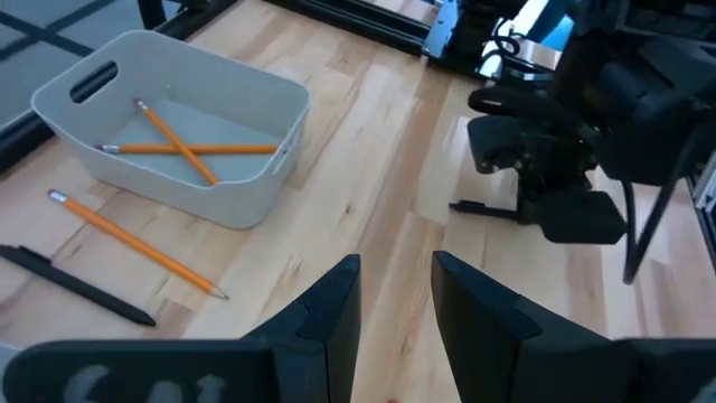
Query: If you pan a magnifier downward starting at the photo's top edge, which of the orange pencil located at (128, 149) or the black pen located at (24, 256) does it pass over first?
Result: The orange pencil
Query: Would a rightward sideways sweep of the gripper, in the camera's view, be the direction that could clip the orange pencil located at (128, 149)?
Result: No
